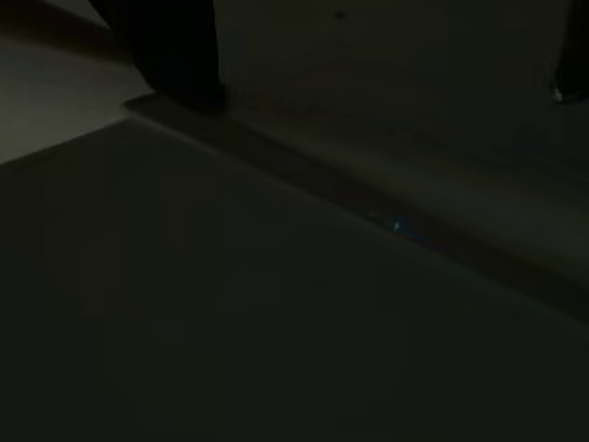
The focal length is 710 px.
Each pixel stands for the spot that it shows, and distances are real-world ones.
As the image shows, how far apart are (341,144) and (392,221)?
10.4 cm

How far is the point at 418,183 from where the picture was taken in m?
0.703

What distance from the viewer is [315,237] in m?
0.554

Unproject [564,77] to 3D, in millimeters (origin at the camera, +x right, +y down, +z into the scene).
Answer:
(39, -21, 101)

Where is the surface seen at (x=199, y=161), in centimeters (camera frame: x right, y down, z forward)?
(-7.9, -5.0, 59.6)

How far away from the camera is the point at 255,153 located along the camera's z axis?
25.93 inches

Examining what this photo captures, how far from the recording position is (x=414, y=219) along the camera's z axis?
681 mm

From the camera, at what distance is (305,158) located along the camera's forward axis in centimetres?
69.9

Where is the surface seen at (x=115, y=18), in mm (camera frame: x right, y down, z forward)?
(-22, -25, 88)

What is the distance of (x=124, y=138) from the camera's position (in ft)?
1.891

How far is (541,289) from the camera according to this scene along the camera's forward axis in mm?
655

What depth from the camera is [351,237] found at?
1.898 ft

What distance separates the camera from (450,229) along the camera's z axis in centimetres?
69.7
